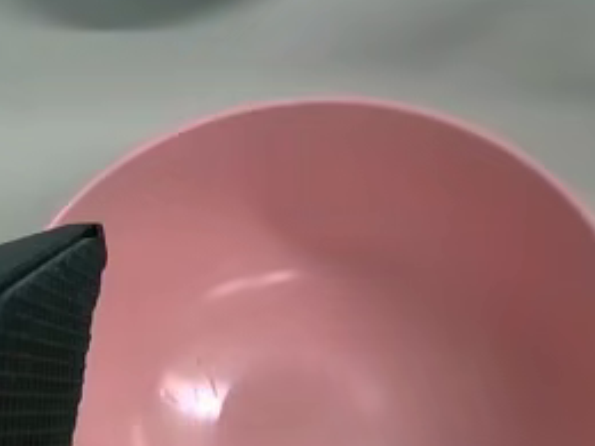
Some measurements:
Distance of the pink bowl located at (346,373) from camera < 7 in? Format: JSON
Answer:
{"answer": false}
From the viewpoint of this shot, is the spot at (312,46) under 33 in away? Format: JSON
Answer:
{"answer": true}
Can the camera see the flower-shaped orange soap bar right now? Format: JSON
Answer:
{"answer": false}
